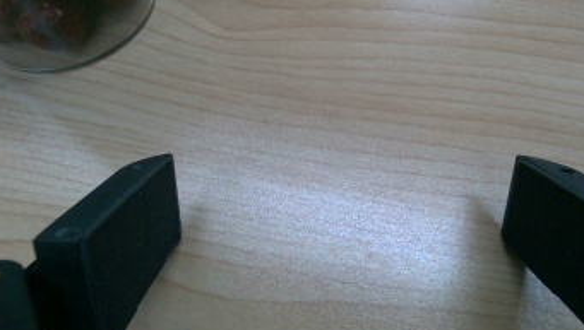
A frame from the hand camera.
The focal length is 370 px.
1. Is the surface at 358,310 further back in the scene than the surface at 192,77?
No.
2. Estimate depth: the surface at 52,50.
Roughly 14.2 cm.
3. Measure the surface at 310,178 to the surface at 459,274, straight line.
Roughly 5.3 cm.
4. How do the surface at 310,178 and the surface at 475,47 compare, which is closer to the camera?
The surface at 310,178.
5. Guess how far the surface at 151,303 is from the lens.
Roughly 10.6 cm.
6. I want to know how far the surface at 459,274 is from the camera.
Roughly 10.6 cm.
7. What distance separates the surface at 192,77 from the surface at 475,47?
Roughly 11.3 cm.
